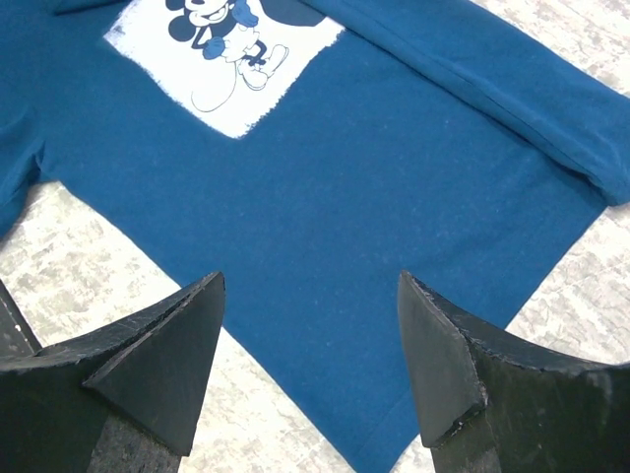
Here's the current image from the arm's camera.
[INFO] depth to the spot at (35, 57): 37.4cm
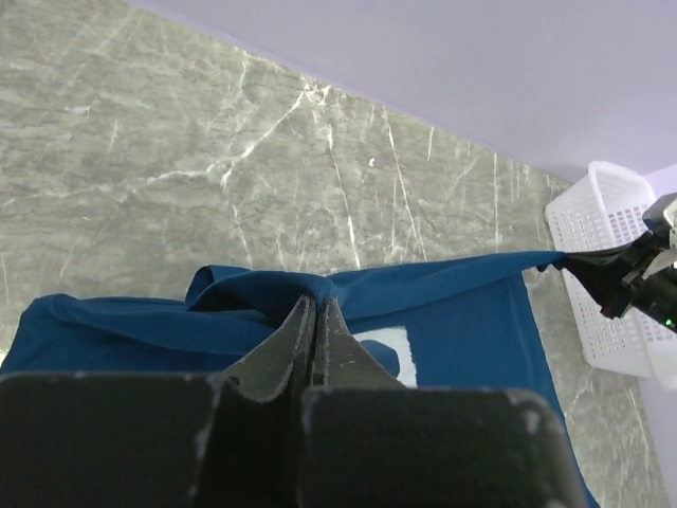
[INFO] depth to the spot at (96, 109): 32.9cm
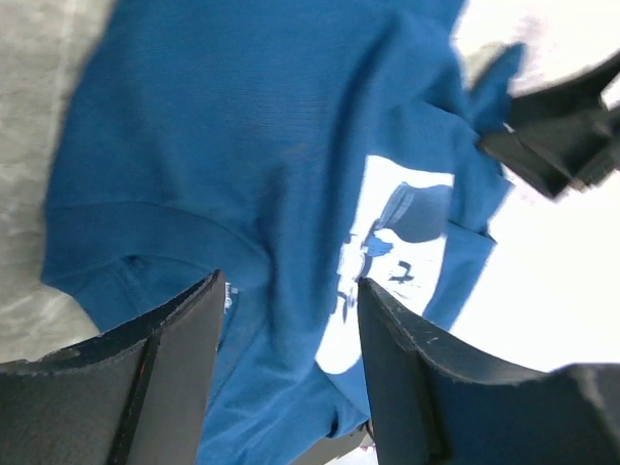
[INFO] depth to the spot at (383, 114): 24.9cm
